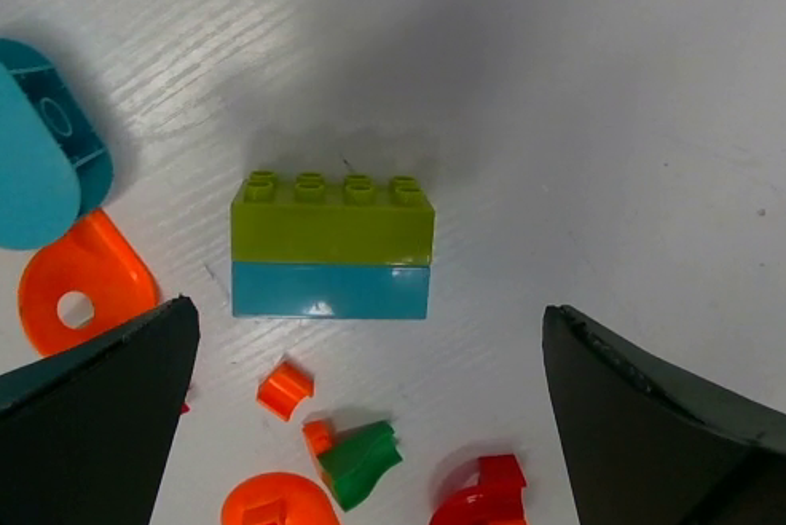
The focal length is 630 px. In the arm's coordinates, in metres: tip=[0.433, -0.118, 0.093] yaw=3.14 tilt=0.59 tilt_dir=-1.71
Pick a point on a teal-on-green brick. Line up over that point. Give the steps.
Teal-on-green brick: pixel (354, 221)
Going straight down, the gripper lands at: (361, 248)
Error right in the picture ≈ -0.002 m
Error up in the picture ≈ 0.009 m
Picture right, in the arm's axes = (cos(yaw), sin(yaw)) = (cos(3.14), sin(3.14)) = (-1.000, 0.002)
Picture up, in the arm's axes = (-sin(yaw), cos(yaw)) = (-0.002, -1.000)
Move = error right × picture right + error up × picture up = -0.002 × (-1.000, 0.002) + 0.009 × (-0.002, -1.000) = (0.002, -0.009) m
Goal = tip + move = (0.433, -0.118) + (0.002, -0.009) = (0.435, -0.127) m
Length of the move = √(0.002² + (-0.009)²) = 0.009 m
Lined up to begin with (within 0.02 m)? 0.009 < 0.02, so yes
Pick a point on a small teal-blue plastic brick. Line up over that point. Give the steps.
Small teal-blue plastic brick: pixel (302, 291)
Going straight down, the gripper lands at: (361, 248)
Error right in the picture ≈ -0.019 m
Error up in the picture ≈ -0.014 m
Picture right, in the arm's axes = (cos(yaw), sin(yaw)) = (cos(3.14), sin(3.14)) = (-1.000, 0.002)
Picture up, in the arm's axes = (-sin(yaw), cos(yaw)) = (-0.002, -1.000)
Move = error right × picture right + error up × picture up = -0.019 × (-1.000, 0.002) + (-0.014) × (-0.002, -1.000) = (0.019, 0.014) m
Goal = tip + move = (0.433, -0.118) + (0.019, 0.014) = (0.452, -0.104) m
Length of the move = √(0.019² + 0.014²) = 0.024 m
Lined up to begin with (within 0.02 m)? 0.024 ≥ 0.02, so no
